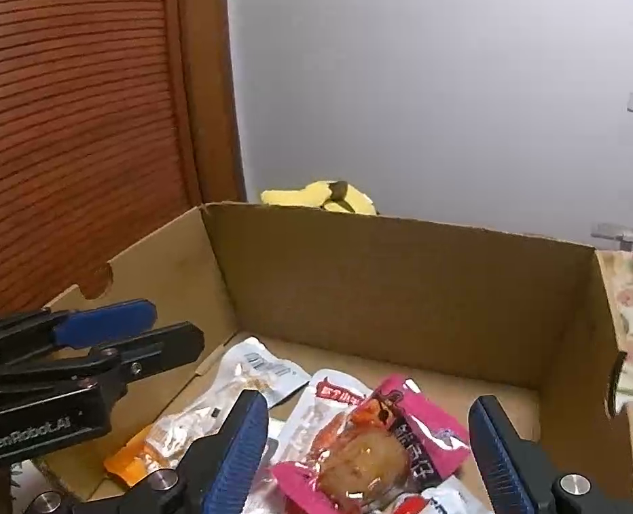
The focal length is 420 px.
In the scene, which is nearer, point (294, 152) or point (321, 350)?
point (321, 350)

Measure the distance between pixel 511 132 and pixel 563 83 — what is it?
12.98 inches

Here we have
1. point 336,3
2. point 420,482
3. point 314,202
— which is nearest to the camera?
point 420,482

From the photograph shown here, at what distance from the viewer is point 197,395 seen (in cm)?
31.9

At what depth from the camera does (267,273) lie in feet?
1.151

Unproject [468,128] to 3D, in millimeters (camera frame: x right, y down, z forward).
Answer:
(661, -586, 1720)

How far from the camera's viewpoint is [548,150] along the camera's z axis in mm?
1592

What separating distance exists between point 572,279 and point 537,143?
1664 mm

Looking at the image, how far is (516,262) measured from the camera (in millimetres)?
250

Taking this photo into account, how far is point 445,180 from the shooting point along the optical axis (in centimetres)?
187.2

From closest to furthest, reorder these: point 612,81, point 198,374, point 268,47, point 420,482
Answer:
1. point 420,482
2. point 198,374
3. point 612,81
4. point 268,47

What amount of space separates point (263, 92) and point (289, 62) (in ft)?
0.724

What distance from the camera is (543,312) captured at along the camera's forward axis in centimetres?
25.3

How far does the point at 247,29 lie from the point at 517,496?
2298 millimetres

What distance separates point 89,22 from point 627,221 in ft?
6.993

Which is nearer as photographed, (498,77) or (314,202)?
(314,202)

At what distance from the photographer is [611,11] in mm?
1188

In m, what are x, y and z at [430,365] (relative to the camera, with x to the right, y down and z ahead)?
(0.090, 0.086, 0.313)

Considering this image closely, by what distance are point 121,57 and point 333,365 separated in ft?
3.031

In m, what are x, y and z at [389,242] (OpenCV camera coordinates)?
(0.051, -0.010, 0.288)

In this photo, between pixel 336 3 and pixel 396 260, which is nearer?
pixel 396 260

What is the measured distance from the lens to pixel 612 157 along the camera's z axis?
1460 millimetres

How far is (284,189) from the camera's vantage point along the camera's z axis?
2.282 meters
